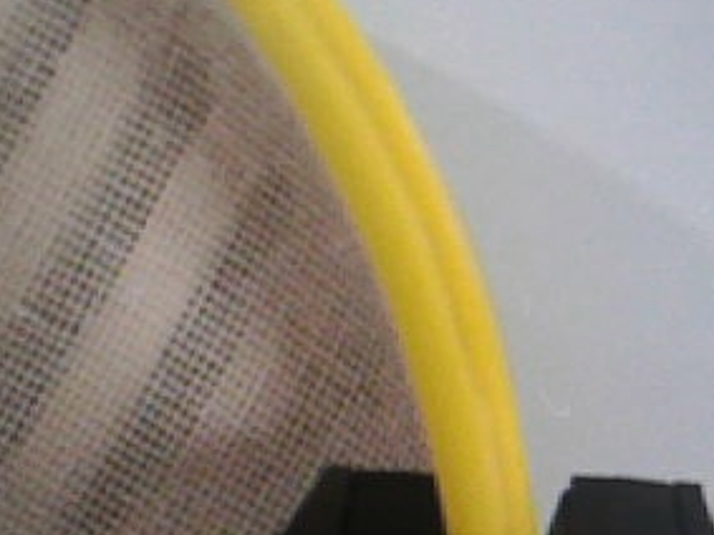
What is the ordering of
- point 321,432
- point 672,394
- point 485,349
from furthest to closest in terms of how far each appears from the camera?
point 672,394 > point 321,432 > point 485,349

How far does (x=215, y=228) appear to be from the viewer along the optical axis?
0.500 feet

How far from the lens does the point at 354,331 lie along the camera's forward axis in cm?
14.9

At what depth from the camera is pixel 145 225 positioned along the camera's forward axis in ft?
0.503

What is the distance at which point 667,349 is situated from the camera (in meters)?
0.232

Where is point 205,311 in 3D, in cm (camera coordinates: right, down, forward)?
(-1.8, 0.5, 15.3)

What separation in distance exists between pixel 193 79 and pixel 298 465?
0.048m

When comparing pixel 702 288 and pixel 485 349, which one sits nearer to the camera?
pixel 485 349

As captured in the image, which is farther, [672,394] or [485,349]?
[672,394]

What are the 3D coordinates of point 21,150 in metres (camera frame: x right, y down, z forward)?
(-0.040, -0.014, 0.156)

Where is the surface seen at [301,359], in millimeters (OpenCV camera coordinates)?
(-7, 11, 150)

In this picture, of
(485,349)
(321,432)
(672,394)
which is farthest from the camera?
(672,394)

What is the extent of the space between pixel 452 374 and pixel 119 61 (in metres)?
0.076

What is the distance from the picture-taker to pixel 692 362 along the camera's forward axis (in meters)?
0.231

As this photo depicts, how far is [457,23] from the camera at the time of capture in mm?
237

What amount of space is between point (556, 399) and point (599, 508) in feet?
0.418

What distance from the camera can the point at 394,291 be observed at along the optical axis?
9.5 centimetres

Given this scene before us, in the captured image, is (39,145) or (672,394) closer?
(39,145)

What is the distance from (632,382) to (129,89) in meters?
0.120

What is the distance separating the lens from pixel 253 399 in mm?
152

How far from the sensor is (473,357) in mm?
96

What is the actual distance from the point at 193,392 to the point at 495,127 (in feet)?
0.339
